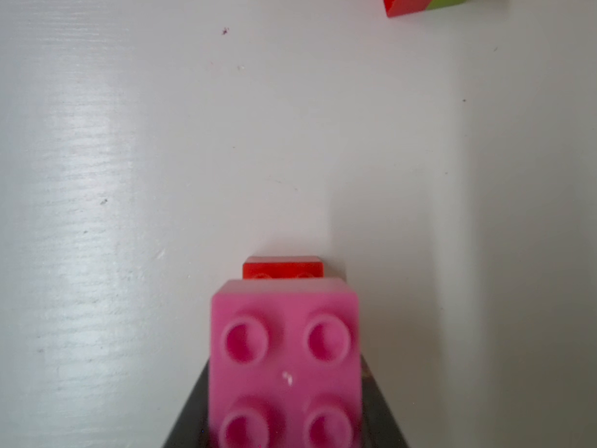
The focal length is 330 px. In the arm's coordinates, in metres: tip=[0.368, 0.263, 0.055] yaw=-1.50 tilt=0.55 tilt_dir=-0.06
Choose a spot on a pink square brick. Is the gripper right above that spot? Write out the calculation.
Pink square brick: at (285, 409)
Going straight down, the gripper lands at: (282, 378)
Offset right in the picture ≈ -0.002 m
Offset up in the picture ≈ 0.006 m, ignoring height (the point only appears below the landing spot because of the viewpoint)
Picture right, in the arm's axes = (cos(yaw), sin(yaw)) = (cos(-1.50), sin(-1.50)) = (0.071, -0.997)
Picture up, in the arm's axes = (-sin(yaw), cos(yaw)) = (0.997, 0.071)
Move = offset right × picture right + offset up × picture up = -0.002 × (0.071, -0.997) + 0.006 × (0.997, 0.071) = (0.006, 0.002) m
Goal = tip + move = (0.368, 0.263) + (0.006, 0.002) = (0.374, 0.265) m
Distance to move = √(0.006² + 0.002²) = 0.006 m
Lined up (within 0.02 m)? 0.006 < 0.02, so yes
